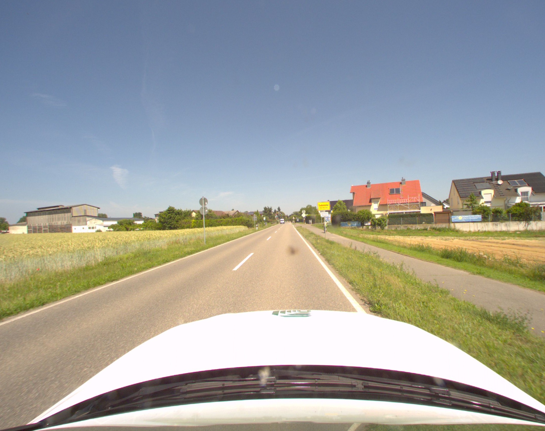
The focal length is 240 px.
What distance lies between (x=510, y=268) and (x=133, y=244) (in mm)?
16395

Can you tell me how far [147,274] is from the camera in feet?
26.8

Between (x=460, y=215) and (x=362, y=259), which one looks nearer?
(x=362, y=259)

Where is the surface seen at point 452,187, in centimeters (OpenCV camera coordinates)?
(4181, -650, 5263)

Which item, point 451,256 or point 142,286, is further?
point 451,256

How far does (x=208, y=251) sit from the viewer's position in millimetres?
13600

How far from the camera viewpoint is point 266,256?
10629mm

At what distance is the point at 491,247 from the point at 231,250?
18348 millimetres

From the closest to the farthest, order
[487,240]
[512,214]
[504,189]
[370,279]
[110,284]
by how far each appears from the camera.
[370,279]
[110,284]
[487,240]
[512,214]
[504,189]

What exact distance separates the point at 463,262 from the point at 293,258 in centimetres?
705

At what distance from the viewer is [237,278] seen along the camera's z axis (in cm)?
660

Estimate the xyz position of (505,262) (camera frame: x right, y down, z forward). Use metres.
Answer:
(8.34, 1.68, 7.97)

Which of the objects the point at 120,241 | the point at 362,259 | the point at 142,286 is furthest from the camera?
the point at 120,241

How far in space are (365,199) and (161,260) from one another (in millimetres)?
51150

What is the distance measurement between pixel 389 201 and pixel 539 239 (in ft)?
93.4

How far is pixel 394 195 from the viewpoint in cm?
5166

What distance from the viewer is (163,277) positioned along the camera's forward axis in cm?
749

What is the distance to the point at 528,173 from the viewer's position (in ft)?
148

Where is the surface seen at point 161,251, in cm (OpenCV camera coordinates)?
(-614, 198, 1376)

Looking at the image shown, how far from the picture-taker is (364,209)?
44784 millimetres

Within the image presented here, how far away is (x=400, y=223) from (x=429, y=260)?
35.7 metres

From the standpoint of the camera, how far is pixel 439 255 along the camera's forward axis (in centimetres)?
1110
